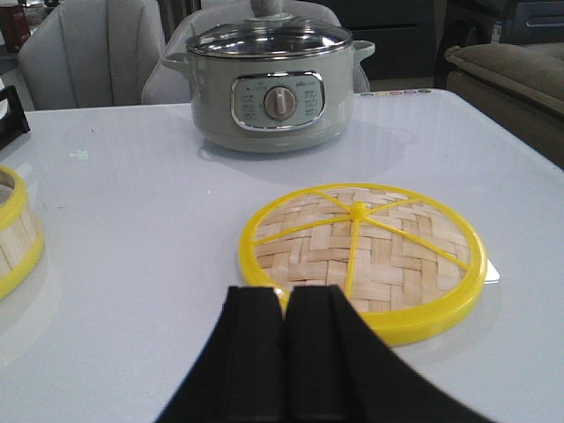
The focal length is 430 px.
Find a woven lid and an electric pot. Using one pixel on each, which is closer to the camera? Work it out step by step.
Woven lid: pixel (402, 255), depth ≈ 35.6 cm
Electric pot: pixel (269, 75), depth ≈ 53.7 cm
Depths: 35.6 < 53.7
Closer: woven lid
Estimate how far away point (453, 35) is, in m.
2.021
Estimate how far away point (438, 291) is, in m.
0.333
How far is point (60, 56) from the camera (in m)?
1.395
